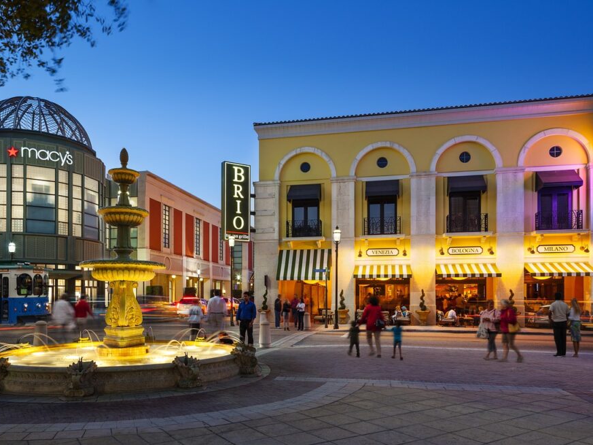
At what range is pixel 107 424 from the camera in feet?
21.8

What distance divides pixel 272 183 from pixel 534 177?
14.1 meters

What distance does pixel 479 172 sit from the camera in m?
26.3

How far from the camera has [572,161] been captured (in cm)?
2538

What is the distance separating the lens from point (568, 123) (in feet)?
83.5

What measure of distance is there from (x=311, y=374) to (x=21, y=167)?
30464mm

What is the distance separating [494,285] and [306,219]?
1075cm

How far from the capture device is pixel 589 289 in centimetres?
2484

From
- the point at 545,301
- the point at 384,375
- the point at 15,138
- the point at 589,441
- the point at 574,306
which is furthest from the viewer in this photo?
the point at 15,138

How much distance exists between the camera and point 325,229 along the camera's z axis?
27.9m

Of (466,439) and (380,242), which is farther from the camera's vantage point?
(380,242)

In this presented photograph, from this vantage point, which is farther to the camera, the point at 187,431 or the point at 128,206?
the point at 128,206

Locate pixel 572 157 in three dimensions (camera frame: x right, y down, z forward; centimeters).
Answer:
(1421, -336, 2540)

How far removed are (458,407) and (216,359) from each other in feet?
15.3

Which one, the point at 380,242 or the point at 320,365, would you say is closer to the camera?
the point at 320,365

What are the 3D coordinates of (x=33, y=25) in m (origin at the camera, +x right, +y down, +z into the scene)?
(-3.20, -2.40, 5.83)

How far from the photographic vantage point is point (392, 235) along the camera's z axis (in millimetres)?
26669

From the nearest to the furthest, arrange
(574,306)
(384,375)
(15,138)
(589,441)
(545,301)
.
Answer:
1. (589,441)
2. (384,375)
3. (574,306)
4. (545,301)
5. (15,138)

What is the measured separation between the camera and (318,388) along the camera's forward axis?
30.2ft

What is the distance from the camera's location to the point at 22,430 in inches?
253

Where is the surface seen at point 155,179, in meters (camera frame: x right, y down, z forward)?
(-13.76, -4.23, 46.92)

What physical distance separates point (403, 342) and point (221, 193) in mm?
14112

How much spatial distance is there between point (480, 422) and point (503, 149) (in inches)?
863
